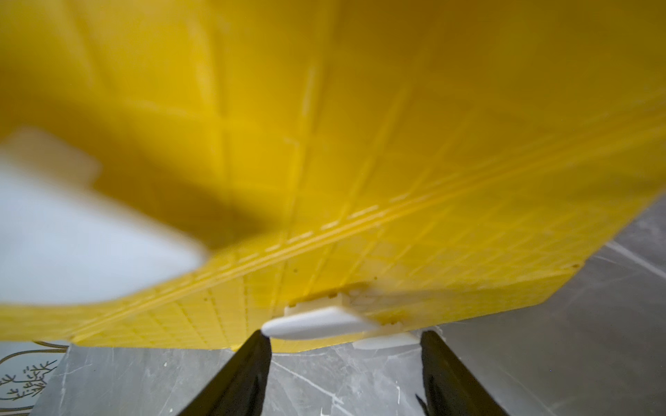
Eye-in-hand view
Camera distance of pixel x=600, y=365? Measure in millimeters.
123 millimeters.

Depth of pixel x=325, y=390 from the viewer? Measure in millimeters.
177 millimeters.

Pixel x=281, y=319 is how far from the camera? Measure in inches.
3.5 inches.

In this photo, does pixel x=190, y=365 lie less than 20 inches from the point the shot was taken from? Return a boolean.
True

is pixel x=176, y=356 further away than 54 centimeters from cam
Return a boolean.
False

